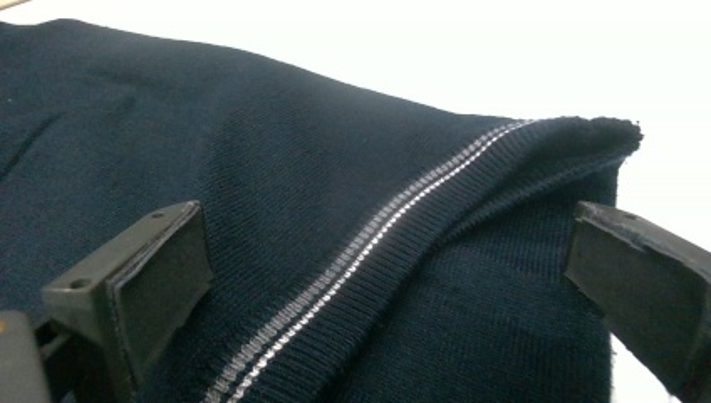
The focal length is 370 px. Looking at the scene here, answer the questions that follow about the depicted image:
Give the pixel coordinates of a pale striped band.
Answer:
[369,244]

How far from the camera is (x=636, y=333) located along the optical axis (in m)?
0.07

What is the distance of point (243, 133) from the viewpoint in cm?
17.7

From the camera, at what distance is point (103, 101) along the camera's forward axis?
8.64 inches

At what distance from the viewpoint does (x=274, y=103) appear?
189mm

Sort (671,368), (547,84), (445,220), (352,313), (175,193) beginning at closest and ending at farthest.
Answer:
(671,368)
(352,313)
(445,220)
(175,193)
(547,84)

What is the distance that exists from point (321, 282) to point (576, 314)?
67 millimetres

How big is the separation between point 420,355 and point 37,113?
0.856 feet

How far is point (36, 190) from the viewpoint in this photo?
176mm

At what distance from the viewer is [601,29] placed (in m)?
0.25

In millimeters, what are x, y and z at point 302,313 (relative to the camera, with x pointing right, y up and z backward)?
(-13, -29, -94)

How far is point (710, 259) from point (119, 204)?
0.20m

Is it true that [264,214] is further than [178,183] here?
No

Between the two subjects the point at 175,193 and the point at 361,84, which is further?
the point at 361,84

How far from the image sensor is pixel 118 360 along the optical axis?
0.06 meters

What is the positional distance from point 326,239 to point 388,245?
0.03 metres

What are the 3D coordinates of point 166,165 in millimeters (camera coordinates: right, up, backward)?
(-91, 17, -176)

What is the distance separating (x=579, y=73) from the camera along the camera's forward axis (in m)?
0.22
